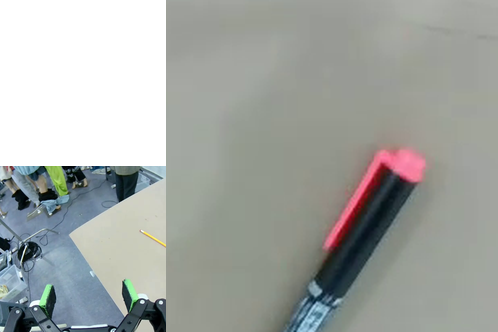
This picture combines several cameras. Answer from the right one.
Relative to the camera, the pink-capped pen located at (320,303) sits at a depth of one hundred seventy-two millimetres.
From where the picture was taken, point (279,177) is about one hundred sixty-seven millimetres away.
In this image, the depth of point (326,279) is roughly one hundred seventy-one millimetres.
